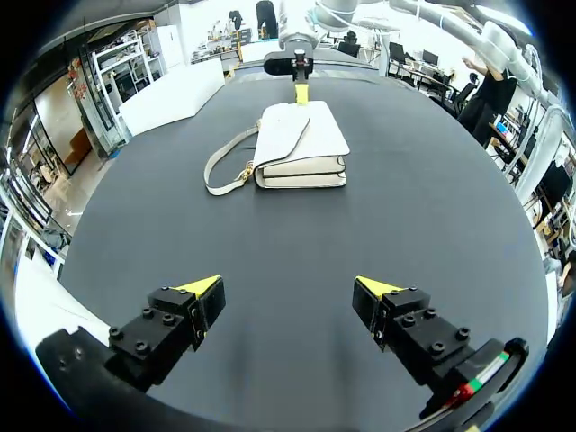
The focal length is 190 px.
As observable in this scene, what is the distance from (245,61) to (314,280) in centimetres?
166.0

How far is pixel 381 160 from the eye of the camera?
0.32 metres

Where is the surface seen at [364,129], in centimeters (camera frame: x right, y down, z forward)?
(18.3, -20.2, 39.3)

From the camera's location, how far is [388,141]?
36.0 cm

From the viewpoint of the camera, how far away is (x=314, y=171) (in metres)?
0.26

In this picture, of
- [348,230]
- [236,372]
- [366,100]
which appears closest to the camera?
[236,372]

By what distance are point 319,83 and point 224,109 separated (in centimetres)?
39.5

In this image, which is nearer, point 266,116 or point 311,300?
point 311,300

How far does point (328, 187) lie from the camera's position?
0.28 metres

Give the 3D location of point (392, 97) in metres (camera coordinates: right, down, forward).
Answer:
(0.400, -0.445, 0.543)

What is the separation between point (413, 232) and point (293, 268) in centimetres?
17.8

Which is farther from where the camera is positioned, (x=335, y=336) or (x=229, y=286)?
(x=229, y=286)

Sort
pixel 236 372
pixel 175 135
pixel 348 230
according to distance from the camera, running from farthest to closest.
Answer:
pixel 175 135 > pixel 348 230 > pixel 236 372

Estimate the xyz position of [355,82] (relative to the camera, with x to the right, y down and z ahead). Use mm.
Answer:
(298, -577, 645)

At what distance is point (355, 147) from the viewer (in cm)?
34.8

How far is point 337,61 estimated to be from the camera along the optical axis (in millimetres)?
1049

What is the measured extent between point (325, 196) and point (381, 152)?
17.6cm

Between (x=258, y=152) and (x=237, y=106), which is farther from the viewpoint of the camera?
(x=237, y=106)

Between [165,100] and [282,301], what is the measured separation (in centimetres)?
64.3

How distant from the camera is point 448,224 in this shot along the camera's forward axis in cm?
23.2

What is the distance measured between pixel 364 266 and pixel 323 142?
0.605 ft

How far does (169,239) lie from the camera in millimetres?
247

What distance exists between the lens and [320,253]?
0.23 meters
